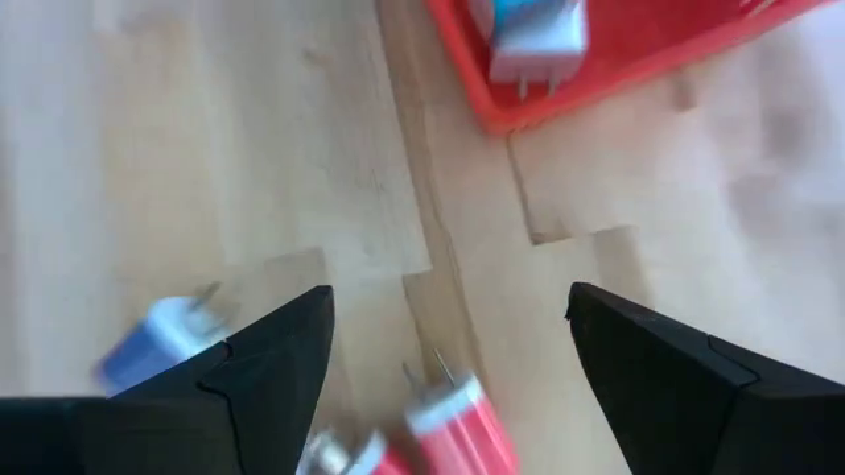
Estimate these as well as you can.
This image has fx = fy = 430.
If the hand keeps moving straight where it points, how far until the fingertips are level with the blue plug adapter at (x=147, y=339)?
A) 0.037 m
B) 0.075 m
A)
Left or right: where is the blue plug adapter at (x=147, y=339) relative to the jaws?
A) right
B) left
B)
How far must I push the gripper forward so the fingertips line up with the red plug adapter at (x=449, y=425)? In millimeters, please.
20 mm
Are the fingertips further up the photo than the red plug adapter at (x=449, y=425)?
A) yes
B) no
A)
